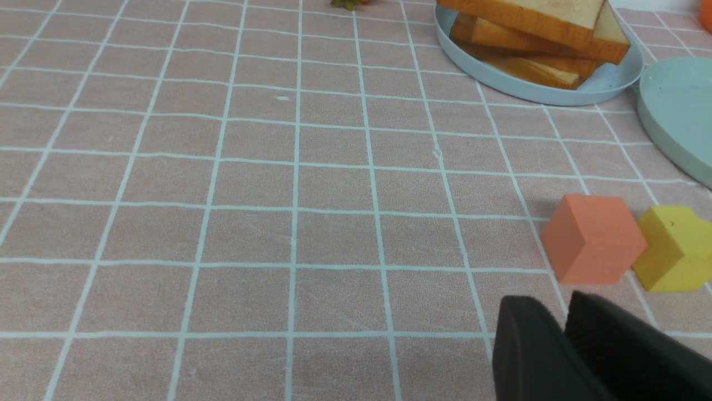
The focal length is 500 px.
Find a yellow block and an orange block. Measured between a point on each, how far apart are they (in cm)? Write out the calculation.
Yellow block: at (676, 248), depth: about 26.7 cm
Orange block: at (592, 239), depth: about 25.9 cm
Offset in the image plane: about 4.9 cm
Depth offset = 26.7 - 25.9 = 0.8 cm
Distance = sqrt(offset in the image plane^2 + depth offset^2) = sqrt(4.9^2 + 0.8^2) = 5.0 cm
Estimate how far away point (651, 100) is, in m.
0.43
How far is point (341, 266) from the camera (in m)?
0.26
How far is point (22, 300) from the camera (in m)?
0.22
